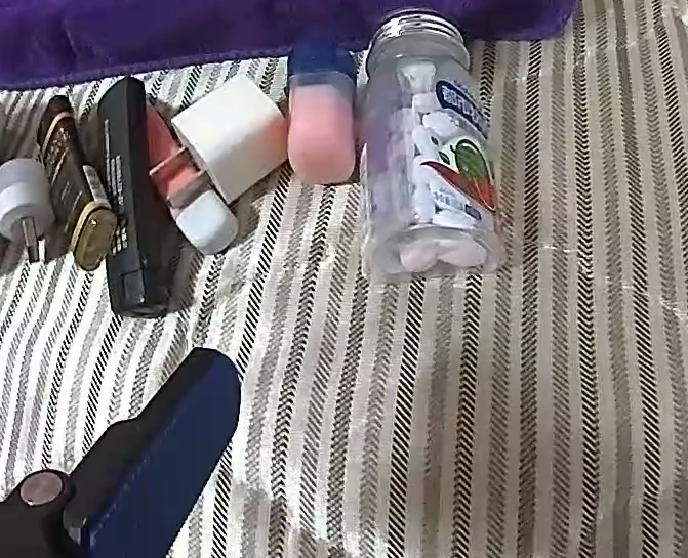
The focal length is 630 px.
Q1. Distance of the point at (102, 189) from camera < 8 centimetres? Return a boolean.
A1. False

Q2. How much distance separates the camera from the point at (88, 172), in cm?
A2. Its depth is about 19 centimetres.

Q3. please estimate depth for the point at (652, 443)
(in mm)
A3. Depth: 146 millimetres.

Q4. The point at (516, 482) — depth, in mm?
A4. Its depth is about 151 millimetres.

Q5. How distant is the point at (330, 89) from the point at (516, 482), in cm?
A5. Looks like 12 centimetres.

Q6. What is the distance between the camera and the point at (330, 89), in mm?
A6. Somewhere near 176 millimetres.

